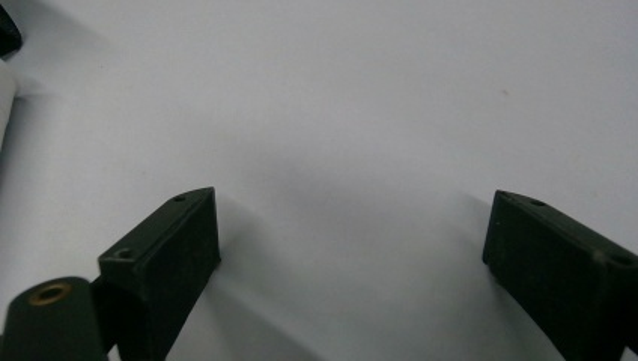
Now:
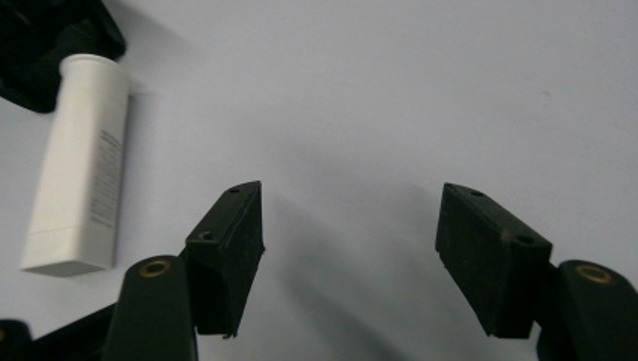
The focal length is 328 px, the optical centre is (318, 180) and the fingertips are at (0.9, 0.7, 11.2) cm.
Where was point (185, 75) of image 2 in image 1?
[94, 74]
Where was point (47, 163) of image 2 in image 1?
out of view
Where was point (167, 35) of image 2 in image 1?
[77, 29]
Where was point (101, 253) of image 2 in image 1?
out of view
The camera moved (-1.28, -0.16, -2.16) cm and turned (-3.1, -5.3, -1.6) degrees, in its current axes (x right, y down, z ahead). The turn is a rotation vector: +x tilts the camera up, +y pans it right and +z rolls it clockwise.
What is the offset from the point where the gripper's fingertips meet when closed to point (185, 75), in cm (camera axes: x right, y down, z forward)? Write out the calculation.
Match in image 1: (94, 74)
Lens distortion: small
With the camera's turn undone = (94, 74) rotated by (3.1, 5.3, 1.6) degrees = (135, 55)
Shift in x = 135 - 185 = -50 px
Pixels from centre = 135 - 318 = -183 px
Depth = (focal length × move right - pixels from centre × move ahead) / shift = (328 × (-1.28) - (-183) × (-2.16)) / (-50) = (-419.84 - 395.28) / (-50) = -815.12 / (-50) = 16.3 cm
Right of the camera = (x - centre x) × depth / focal length = (185 - 318) × 16.3 / 328 = -6.6 cm
Down from the camera = (y - centre y) × depth / focal length = (75 - 180) × 16.3 / 328 = -5.2 cm
Offset = (right, down, depth) - fingertips = (-6.6, -5.2, 16.3) - (0.9, 0.7, 11.2) = (-7.5, -5.9, 5.1) cm
Would closing now pinch that exact spot? no
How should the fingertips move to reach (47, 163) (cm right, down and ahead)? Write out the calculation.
Match in image 1: out of view, so can't triangulate
Depth by eye ≈ 12.2 cm
Right of the camera = (x - centre x) × depth / focal length = (47 - 318) × 12.2 / 328 = -10.1 cm
Down from the camera = (y - centre y) × depth / focal length = (163 - 180) × 12.2 / 328 = -0.6 cm
Offset = (right, down, depth) - fingertips = (-10.1, -0.6, 12.2) - (0.9, 0.7, 11.2) = (-11.0, -1.3, 1.0) cm
Would closing now pinch that exact spot? no
